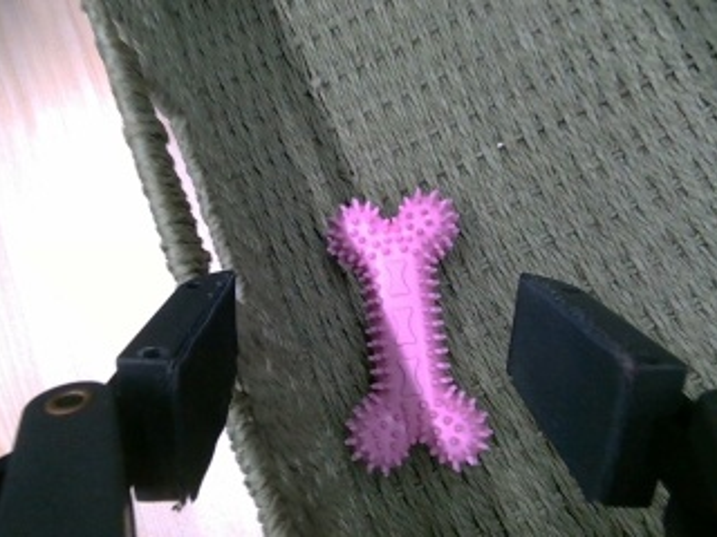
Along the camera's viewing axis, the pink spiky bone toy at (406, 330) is 20 centimeters out.
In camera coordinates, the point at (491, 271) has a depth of 23 centimeters.
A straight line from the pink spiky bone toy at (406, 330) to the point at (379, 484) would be 7 centimeters long.
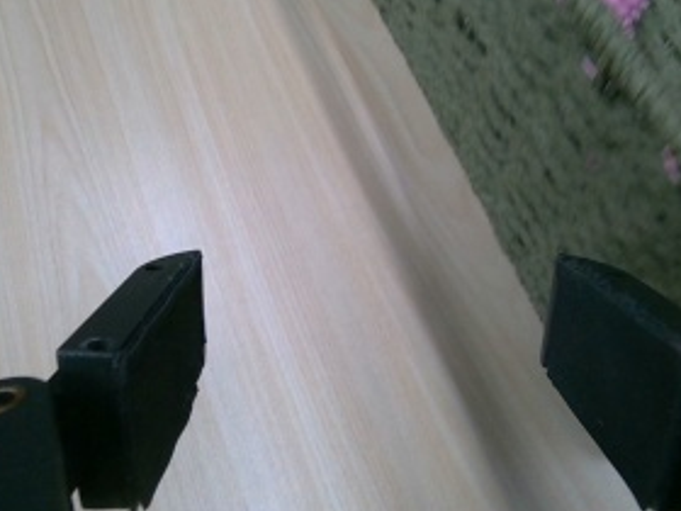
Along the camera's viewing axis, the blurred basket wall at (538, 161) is 15 centimeters out.
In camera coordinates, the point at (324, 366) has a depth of 22 centimeters.
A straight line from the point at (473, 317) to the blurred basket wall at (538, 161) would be 8 centimeters long.
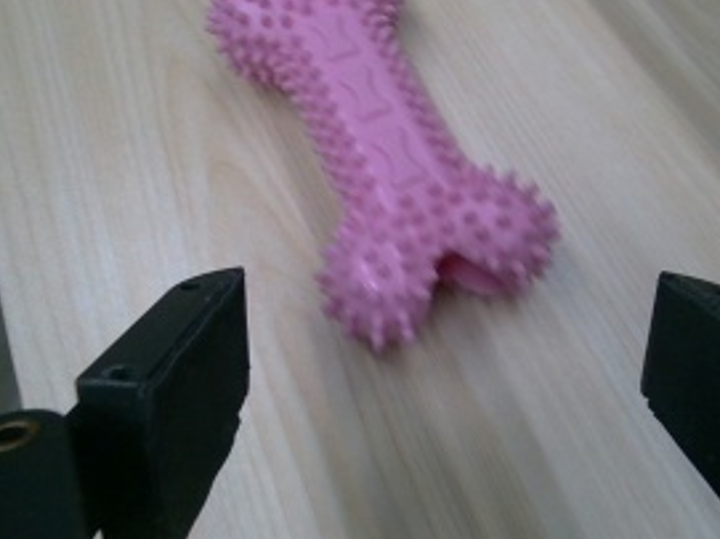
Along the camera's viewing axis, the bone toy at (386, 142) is 14 centimeters out.
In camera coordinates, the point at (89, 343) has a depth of 16 centimeters.
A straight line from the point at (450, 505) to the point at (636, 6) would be 16 centimeters long.
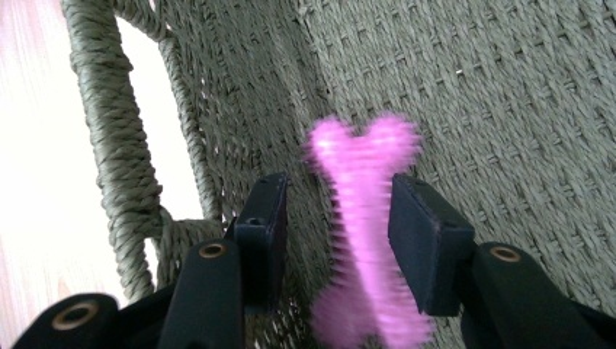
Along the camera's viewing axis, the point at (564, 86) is 16 centimeters out.
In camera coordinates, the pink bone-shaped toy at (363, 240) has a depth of 14 centimeters.
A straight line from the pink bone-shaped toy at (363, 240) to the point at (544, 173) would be 10 centimeters long.
